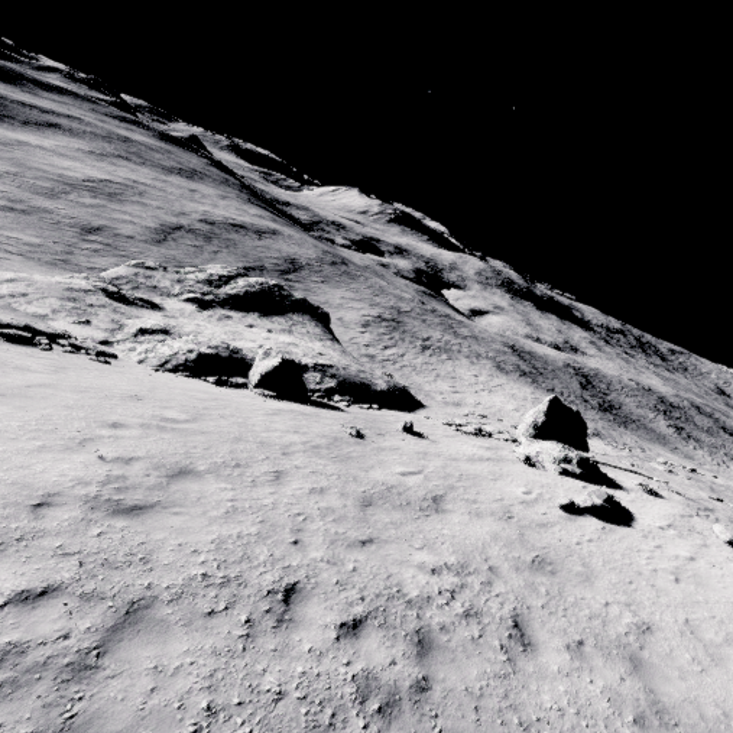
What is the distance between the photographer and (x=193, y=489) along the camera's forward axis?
9130mm

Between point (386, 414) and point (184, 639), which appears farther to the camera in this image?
point (386, 414)

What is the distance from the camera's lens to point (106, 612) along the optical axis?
5.70 metres

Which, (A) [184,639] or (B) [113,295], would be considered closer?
(A) [184,639]

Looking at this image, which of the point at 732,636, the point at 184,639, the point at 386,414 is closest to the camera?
the point at 184,639

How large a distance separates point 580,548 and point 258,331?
2727 centimetres

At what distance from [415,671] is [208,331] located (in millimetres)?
27644

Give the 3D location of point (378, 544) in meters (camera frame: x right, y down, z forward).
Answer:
(0.24, 3.58, 9.11)

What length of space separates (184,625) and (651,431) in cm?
8627

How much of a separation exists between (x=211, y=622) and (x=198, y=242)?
70.9 m

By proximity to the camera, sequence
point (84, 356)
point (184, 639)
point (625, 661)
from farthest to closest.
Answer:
point (84, 356) → point (625, 661) → point (184, 639)

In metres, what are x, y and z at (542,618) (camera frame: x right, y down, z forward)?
(3.26, 4.67, 8.30)

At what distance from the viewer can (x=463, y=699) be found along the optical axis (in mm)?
6118

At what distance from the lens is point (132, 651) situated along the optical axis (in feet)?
17.4

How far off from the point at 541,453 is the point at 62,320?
24.4 metres

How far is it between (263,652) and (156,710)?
1.39 m

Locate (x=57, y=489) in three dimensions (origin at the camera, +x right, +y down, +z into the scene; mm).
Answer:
(-5232, 2102, 7824)

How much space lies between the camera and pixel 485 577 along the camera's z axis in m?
9.03

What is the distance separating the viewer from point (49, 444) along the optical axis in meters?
9.27

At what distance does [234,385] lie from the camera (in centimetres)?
2082

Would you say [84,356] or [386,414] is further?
[386,414]

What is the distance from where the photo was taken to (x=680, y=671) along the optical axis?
7968mm

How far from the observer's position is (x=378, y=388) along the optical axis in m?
30.0
